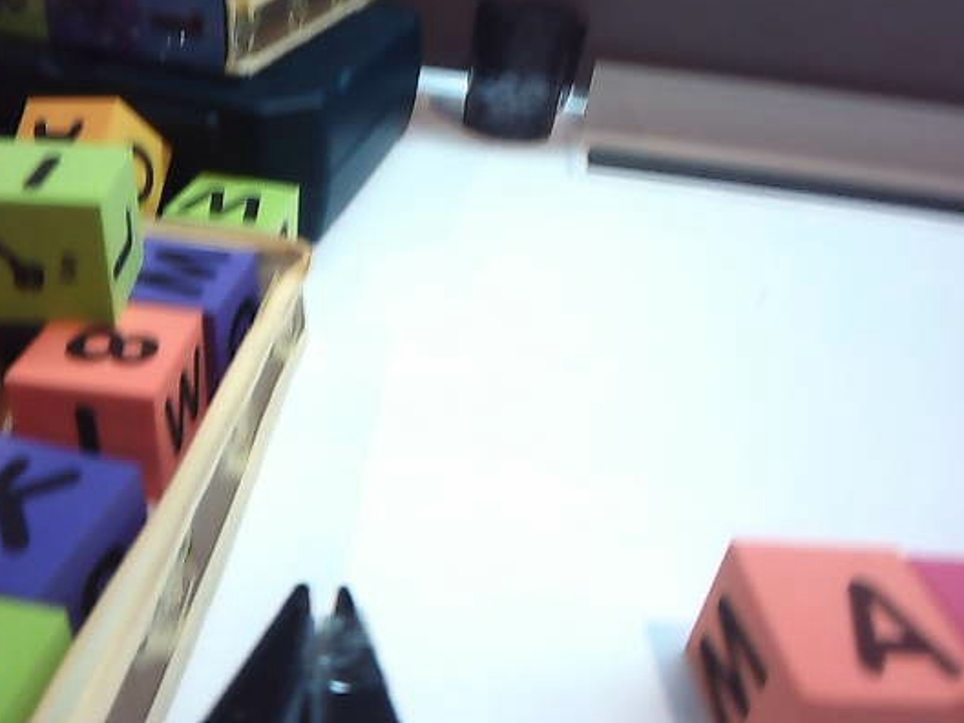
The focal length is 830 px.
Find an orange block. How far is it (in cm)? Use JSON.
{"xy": [809, 632], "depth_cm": 22.2}
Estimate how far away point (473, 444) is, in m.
0.341
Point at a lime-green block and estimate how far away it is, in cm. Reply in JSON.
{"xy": [42, 216], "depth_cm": 27.1}
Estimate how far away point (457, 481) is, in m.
0.322
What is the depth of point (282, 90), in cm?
42.6
